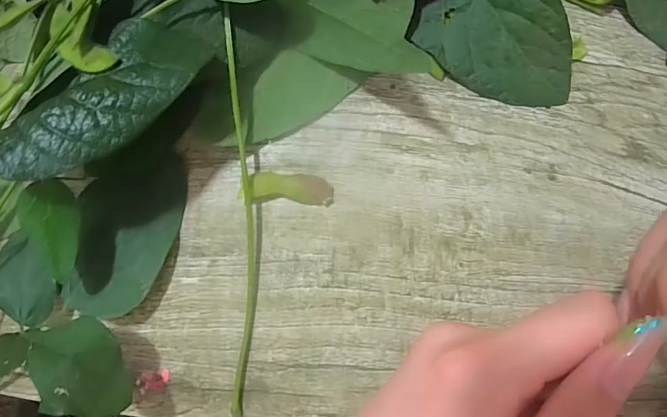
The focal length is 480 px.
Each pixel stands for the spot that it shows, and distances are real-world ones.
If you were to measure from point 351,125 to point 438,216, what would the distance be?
0.05m

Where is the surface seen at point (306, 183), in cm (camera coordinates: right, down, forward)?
(-1.2, -1.1, 20.4)

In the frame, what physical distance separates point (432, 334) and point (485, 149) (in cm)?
10.2

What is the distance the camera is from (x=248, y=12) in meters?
0.20

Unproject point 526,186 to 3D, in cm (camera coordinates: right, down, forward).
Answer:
(8.6, -1.2, 20.2)

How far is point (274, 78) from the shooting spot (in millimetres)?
206

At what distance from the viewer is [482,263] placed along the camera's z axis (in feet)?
0.66

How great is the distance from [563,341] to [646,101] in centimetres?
16.3

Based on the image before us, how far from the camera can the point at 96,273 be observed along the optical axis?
0.652ft

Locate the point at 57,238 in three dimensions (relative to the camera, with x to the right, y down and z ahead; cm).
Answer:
(-11.5, 0.7, 17.5)

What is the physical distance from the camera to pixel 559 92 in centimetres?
20.0

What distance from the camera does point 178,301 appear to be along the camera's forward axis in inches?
8.20

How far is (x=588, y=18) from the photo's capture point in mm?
203

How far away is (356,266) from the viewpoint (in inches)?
8.05

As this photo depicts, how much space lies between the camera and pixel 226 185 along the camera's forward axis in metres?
0.21
